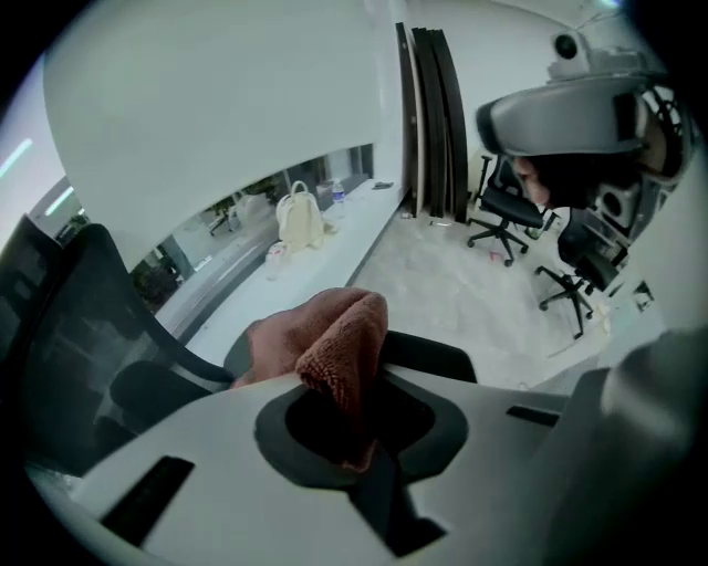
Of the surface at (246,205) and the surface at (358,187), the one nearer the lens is the surface at (246,205).
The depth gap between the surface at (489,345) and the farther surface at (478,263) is 40.2 centimeters.
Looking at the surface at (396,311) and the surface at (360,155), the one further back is the surface at (360,155).
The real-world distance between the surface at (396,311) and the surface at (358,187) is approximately 109.1 centimeters.
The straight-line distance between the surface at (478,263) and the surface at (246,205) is 165.3 centimeters.
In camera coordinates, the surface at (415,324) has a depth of 90.1 centimeters.
